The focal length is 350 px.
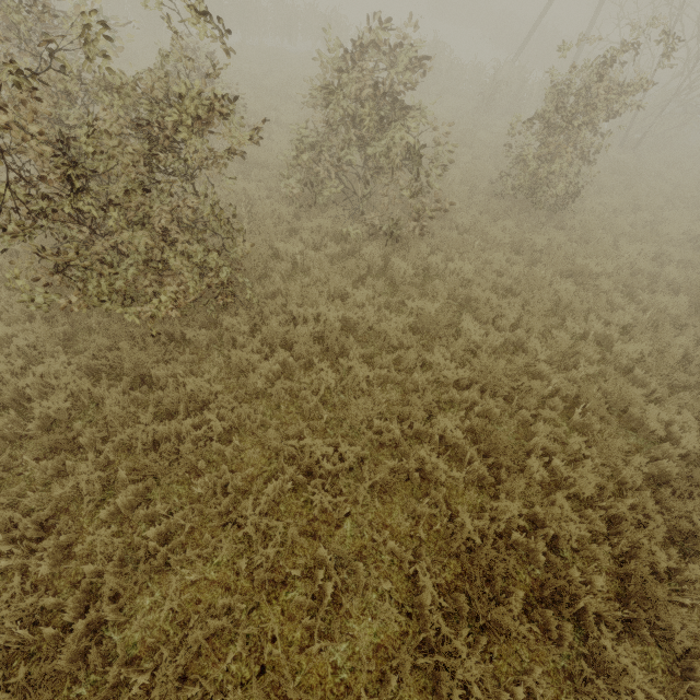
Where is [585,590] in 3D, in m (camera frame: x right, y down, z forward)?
(2.80, 2.85, 4.16)

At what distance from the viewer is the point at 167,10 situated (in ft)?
58.7

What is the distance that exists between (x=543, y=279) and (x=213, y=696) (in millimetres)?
9167

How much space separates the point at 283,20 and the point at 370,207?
17838mm

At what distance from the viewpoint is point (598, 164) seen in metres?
13.6

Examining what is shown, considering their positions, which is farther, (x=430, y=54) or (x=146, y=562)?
(x=430, y=54)

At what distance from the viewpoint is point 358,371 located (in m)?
5.43

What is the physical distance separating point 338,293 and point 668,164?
16.3m

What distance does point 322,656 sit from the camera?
371 centimetres

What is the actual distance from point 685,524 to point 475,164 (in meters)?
11.5

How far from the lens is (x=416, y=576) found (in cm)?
421

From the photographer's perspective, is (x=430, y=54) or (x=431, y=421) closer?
(x=431, y=421)

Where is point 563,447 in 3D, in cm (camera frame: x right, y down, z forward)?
(350, 160, 573)

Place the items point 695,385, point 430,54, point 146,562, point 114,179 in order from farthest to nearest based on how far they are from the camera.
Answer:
point 430,54, point 695,385, point 114,179, point 146,562

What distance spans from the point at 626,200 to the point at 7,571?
16602mm

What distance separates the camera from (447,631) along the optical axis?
3.53 meters

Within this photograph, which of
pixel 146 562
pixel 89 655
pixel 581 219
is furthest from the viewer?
pixel 581 219

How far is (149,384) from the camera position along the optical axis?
5.42 meters

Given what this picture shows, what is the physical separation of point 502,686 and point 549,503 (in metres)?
2.04

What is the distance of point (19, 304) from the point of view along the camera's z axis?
18.2ft

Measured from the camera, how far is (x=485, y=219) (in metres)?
8.78

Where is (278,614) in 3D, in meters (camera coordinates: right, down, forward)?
(-0.79, 2.93, 3.88)

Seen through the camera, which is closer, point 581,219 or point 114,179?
point 114,179
